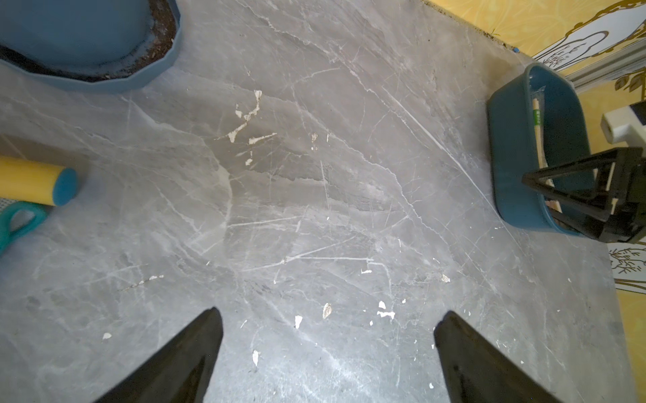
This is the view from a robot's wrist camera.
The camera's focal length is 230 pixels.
The forward offset of the shallow teal-blue plastic storage box near column 521, row 206 from the gripper's fingertips along the gripper's pointing direction is 21.2 centimetres.
For the fingers to line up with the shallow teal-blue plastic storage box near column 521, row 206, the hand should shift 27.7 centimetres right.
